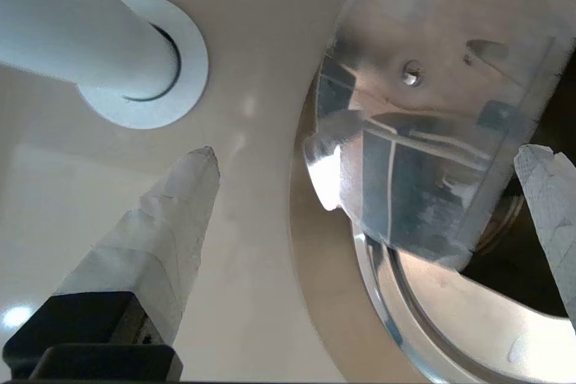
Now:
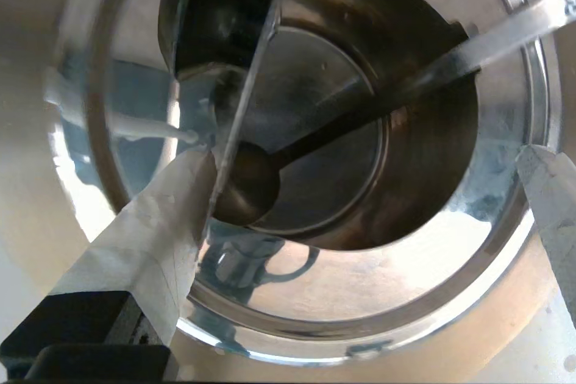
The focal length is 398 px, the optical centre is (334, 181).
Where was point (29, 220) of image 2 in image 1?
[309, 241]
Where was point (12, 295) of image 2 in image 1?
[284, 300]
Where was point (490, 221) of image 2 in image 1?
out of view
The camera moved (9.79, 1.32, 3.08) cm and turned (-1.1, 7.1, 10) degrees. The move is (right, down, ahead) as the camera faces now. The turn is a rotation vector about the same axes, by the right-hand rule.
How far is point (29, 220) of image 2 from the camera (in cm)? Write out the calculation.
In image 1: (309, 241)
Lens distortion: small
With the camera's turn undone = (309, 241) rotated by (1.1, -7.1, -10) degrees = (270, 242)
Shift in x = 270 - 29 = 241 px
Pixels from centre = 270 - 334 = -64 px
Depth = (focal length * move right - pixels from centre * move ahead) / shift = (398 * 9.79 - (-64) * 3.08) / 241 = (3896.42 - (-197.12)) / 241 = 4093.54 / 241 = 17.0 cm
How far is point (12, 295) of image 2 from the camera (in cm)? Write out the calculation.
In image 1: (284, 300)
Lens distortion: small
With the camera's turn undone = (284, 300) rotated by (1.1, -7.1, -10) degrees = (255, 305)
Shift in x = 255 - 12 = 243 px
Pixels from centre = 255 - 334 = -79 px
Depth = (focal length * move right - pixels from centre * move ahead) / shift = (398 * 9.79 - (-79) * 3.08) / 243 = (3896.42 - (-243.32)) / 243 = 4139.74 / 243 = 17.0 cm
